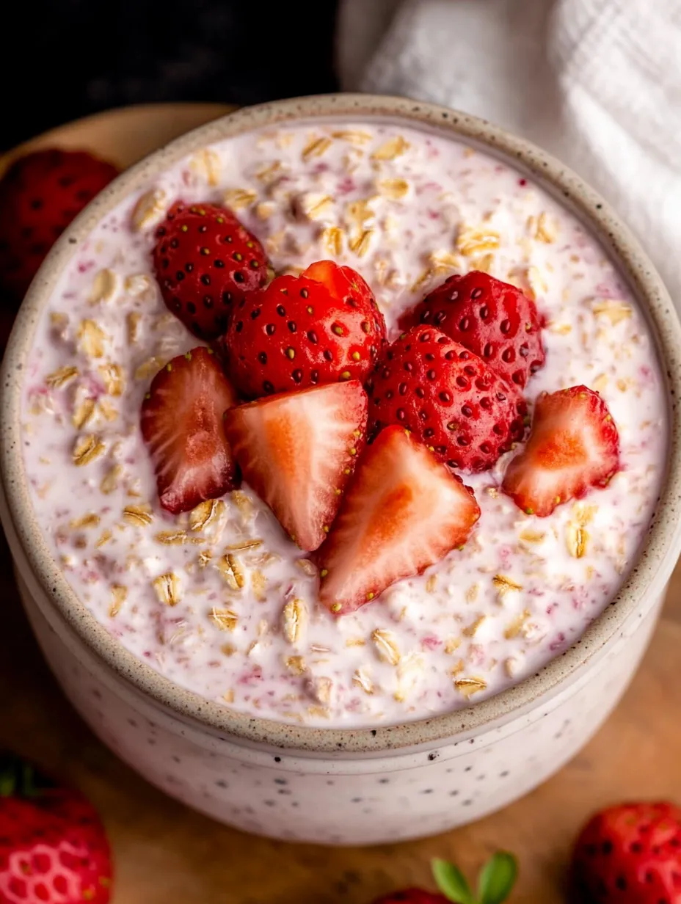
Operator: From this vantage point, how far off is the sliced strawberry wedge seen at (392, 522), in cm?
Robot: 31.5 cm, roughly.
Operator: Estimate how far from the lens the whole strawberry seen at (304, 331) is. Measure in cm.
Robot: About 32.0 cm.
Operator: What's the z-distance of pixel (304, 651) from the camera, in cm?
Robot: It's about 31.4 cm away.
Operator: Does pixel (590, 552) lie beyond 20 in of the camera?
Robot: no
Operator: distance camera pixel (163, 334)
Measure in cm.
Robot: I'd say 34.1 cm.
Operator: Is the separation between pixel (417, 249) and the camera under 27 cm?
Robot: no
